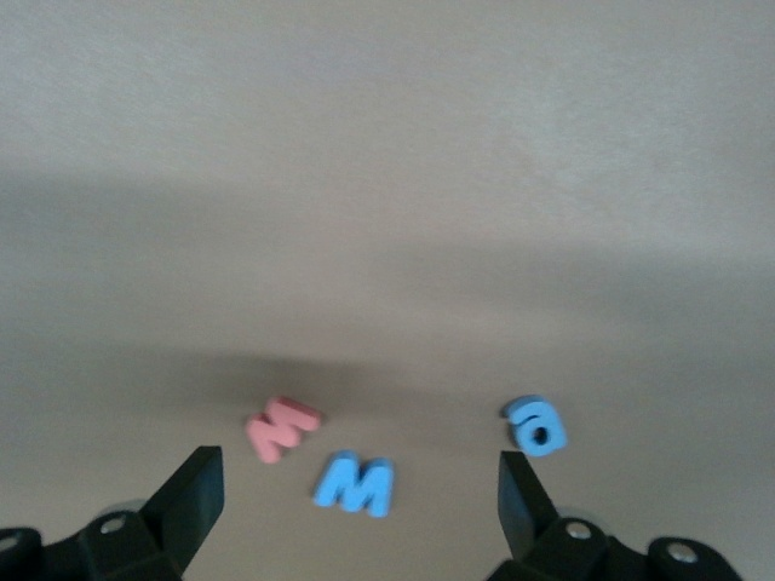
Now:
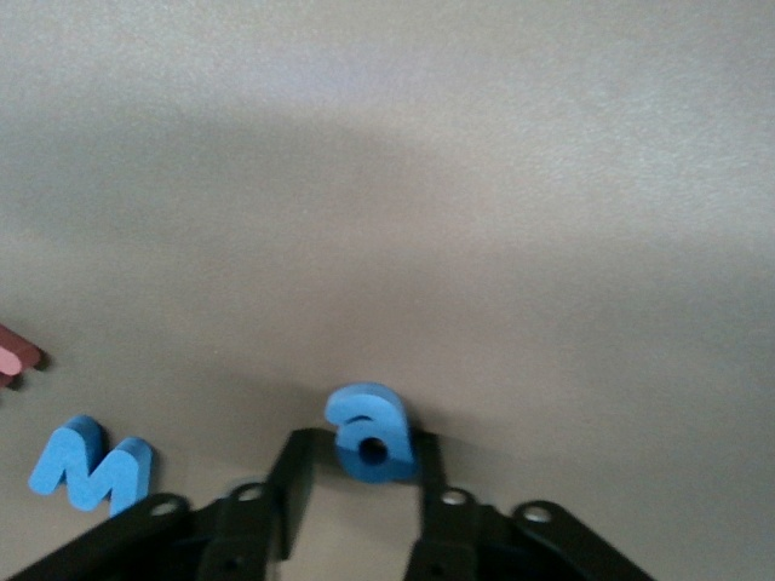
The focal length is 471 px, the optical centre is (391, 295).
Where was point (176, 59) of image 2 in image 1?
[414, 232]
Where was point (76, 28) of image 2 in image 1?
[356, 223]
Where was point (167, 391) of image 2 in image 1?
[403, 424]
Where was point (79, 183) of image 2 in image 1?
[352, 307]
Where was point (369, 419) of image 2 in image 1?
[537, 416]
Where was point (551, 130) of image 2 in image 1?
[619, 244]
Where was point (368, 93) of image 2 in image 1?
[522, 238]
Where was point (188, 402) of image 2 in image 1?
[416, 428]
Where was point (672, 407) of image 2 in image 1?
[695, 380]
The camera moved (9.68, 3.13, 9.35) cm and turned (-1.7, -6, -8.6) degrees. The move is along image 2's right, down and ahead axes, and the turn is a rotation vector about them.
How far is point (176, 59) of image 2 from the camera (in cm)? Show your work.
In image 1: (414, 232)
Lens distortion: small
Corrected for the turn = (414, 232) rotated by (1.7, 6, 8.6) degrees = (474, 225)
Disparity in x = 474 − 176 = 298 px
Pixels from centre = 474 − 391 = 83 px
Depth = (focal length × move right − pixels from centre × move ahead) ÷ disparity = (471 × 9.68 − 83 × 9.35) ÷ 298 = (4559.28 − 776.05) ÷ 298 = 3783.23 ÷ 298 = 12.7 cm
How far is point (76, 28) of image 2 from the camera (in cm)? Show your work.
In image 1: (356, 223)
Lens distortion: small
Corrected for the turn = (356, 223) rotated by (1.7, 6, 8.6) degrees = (417, 208)
Disparity in x = 417 − 76 = 341 px
Pixels from centre = 417 − 391 = 26 px
Depth = (focal length × move right − pixels from centre × move ahead) ÷ disparity = (471 × 9.68 − 26 × 9.35) ÷ 341 = (4559.28 − 243.1) ÷ 341 = 4316.18 ÷ 341 = 12.7 cm
